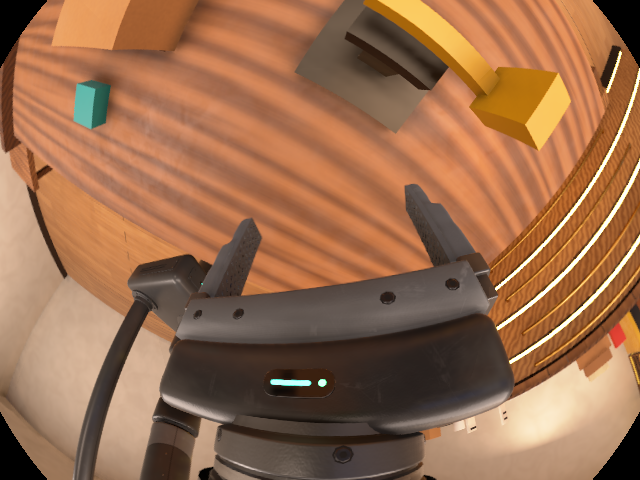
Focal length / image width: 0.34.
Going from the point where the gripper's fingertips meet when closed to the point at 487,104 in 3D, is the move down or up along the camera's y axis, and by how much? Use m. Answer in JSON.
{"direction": "up", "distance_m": 0.055}

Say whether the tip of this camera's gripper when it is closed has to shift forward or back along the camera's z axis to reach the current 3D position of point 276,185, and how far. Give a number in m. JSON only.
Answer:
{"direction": "forward", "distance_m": 0.138}

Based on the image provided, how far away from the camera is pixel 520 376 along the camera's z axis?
647mm

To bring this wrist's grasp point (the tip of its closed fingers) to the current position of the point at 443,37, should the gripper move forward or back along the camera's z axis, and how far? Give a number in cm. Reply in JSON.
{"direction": "back", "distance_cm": 8.9}

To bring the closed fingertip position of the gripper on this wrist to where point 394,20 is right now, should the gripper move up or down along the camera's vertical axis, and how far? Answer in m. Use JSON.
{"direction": "up", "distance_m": 0.097}

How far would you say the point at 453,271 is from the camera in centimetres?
6.0

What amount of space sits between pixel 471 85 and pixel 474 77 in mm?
11

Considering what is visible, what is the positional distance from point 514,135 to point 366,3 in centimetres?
10.4

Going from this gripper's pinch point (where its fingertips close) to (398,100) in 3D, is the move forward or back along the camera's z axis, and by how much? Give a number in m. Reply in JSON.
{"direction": "forward", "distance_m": 0.039}

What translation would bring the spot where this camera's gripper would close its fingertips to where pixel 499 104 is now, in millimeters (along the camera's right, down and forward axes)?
(87, -51, -83)

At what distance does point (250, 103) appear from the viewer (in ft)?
0.724

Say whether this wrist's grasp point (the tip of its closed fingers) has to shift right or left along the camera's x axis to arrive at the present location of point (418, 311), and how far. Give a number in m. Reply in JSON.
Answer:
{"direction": "right", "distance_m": 0.022}

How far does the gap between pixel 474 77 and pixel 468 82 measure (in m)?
0.010

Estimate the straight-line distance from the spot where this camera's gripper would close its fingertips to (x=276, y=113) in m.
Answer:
0.164

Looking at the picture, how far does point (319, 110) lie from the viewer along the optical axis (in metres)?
0.227

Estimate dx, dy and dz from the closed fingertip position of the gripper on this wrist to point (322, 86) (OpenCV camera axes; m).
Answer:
(-0.003, -0.140, 0.036)

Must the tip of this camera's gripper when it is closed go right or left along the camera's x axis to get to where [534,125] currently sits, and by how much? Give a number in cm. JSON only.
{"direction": "right", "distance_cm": 9.0}

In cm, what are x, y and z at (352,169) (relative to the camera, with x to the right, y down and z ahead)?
(4.2, -9.2, 27.3)

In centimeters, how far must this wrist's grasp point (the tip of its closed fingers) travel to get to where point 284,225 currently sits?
19.0

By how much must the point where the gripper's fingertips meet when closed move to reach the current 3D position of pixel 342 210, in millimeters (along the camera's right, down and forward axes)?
(27, -23, 160)
